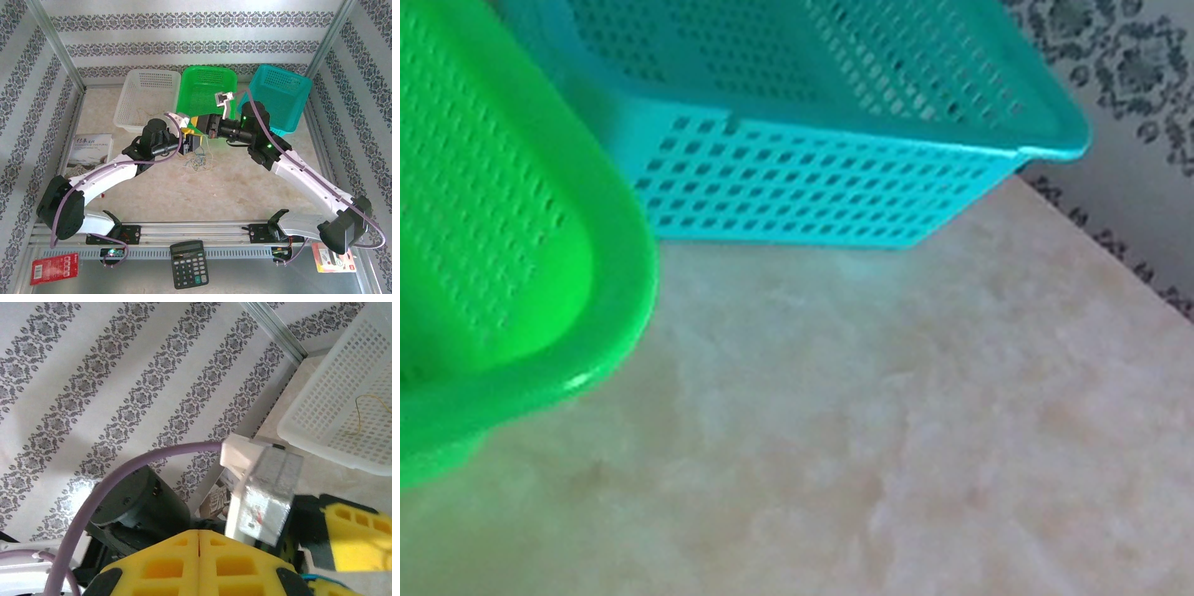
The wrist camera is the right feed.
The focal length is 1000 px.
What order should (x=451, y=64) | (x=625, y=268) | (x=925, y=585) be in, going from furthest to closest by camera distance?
(x=925, y=585) > (x=451, y=64) > (x=625, y=268)

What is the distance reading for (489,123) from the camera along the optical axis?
13.33 inches

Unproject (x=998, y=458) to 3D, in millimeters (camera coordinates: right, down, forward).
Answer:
(92, 74, 452)

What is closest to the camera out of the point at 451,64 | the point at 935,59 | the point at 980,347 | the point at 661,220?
the point at 451,64

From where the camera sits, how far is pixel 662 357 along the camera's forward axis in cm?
40.9

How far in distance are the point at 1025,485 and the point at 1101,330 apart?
14.8 cm

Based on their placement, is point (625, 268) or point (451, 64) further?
point (451, 64)

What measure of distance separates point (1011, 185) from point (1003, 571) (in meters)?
0.290

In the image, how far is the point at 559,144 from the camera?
1.062 ft

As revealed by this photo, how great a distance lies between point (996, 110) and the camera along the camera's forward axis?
19.87 inches

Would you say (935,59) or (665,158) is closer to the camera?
(665,158)

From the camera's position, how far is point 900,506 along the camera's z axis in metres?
0.408

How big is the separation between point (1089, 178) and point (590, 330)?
50.1 cm

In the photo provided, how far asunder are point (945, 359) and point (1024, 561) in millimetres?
110

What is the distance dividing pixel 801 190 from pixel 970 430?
13.4cm

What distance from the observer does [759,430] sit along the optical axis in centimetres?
40.4

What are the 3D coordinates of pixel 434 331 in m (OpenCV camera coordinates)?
(-0.133, 0.013, 0.362)

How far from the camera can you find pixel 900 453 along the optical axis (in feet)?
1.405

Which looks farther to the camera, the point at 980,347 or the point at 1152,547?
the point at 980,347

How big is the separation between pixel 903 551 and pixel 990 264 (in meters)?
0.215

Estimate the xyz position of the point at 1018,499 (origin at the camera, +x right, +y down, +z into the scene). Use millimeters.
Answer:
(99, 90, 439)

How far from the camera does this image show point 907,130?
1.323ft

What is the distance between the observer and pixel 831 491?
399 millimetres
